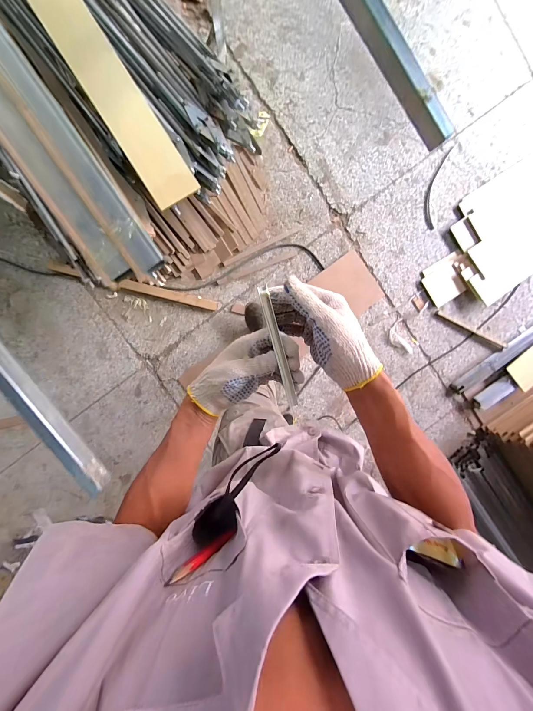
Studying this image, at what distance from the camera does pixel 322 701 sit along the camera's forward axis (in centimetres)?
14.9

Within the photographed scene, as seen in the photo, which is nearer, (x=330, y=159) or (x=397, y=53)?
(x=397, y=53)

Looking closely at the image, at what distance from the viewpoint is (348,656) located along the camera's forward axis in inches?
6.16

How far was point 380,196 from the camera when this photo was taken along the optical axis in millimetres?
1439

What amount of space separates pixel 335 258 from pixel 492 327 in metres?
0.947

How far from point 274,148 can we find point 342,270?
0.688 m

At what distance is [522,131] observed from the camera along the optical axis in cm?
144.9

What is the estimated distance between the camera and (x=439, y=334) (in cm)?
152.9

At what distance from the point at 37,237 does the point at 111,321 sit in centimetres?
50.2

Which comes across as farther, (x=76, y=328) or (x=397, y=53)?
(x=76, y=328)

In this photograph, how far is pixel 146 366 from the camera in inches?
57.42

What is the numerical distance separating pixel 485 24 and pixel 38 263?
252.7 cm

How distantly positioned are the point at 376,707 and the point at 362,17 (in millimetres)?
922

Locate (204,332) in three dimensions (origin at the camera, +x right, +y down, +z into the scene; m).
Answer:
(-0.322, -0.120, 1.452)

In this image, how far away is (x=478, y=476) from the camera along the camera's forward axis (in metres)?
1.471

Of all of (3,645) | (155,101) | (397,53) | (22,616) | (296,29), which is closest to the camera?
(3,645)

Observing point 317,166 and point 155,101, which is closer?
point 155,101

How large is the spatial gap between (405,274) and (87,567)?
1.640 meters

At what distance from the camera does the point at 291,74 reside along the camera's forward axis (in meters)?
1.368

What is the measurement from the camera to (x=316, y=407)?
59.34 inches

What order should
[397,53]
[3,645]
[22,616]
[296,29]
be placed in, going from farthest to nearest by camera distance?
[296,29], [397,53], [22,616], [3,645]

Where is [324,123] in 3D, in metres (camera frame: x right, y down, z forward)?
(0.286, -1.142, 1.388)

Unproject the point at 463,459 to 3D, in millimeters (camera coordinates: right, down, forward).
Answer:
(1076, 569, 1535)
